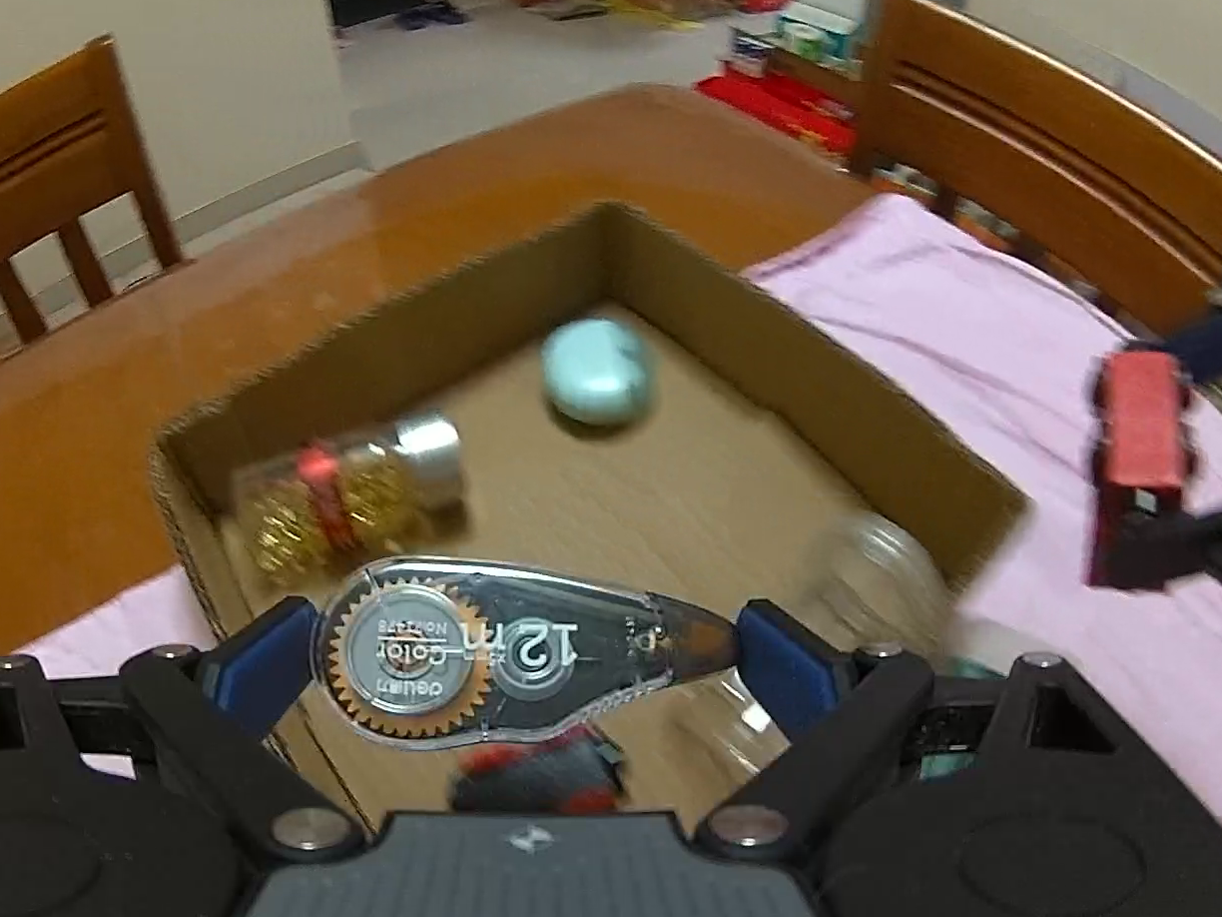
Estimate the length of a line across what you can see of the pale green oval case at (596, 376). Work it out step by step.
Real span ≈ 5.2 cm
Edge pixels: (543, 383), (654, 370)
Span in pixels = sqrt((654 - 543)^2 + (383 - 370)^2) = 112 px
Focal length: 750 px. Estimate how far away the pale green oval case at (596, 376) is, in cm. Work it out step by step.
Depth = focal length * real span / span in pixels = 750 * 5.2 / 112 = 34.8 cm
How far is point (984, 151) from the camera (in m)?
0.50
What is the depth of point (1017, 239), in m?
0.52
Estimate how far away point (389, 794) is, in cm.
23.7
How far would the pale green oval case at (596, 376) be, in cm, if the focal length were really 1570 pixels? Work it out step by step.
Depth = focal length * real span / span in pixels = 1570 * 5.2 / 112 = 72.9 cm
